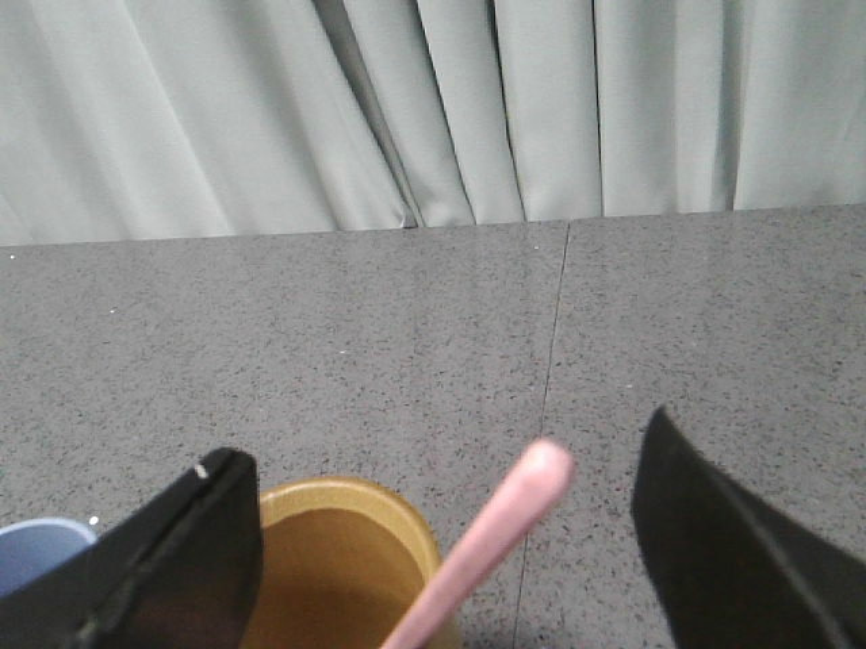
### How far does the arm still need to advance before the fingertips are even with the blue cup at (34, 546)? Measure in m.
About 0.109 m, forward only.

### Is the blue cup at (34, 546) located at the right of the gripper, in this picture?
no

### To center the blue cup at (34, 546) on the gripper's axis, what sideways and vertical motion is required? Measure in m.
Shift 0.154 m left and 0.104 m down.

